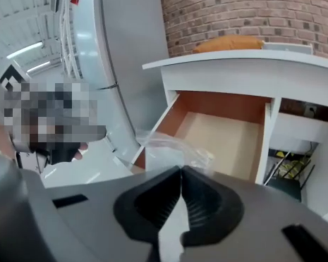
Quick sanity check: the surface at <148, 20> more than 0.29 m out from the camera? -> Yes
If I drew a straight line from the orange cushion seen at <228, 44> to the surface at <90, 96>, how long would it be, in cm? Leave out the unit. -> 103.8
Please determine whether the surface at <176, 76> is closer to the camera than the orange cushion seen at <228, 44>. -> Yes
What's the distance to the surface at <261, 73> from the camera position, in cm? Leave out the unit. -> 12.8
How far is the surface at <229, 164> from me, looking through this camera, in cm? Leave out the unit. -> 26.7
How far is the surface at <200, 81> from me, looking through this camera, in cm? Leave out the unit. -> 23.1
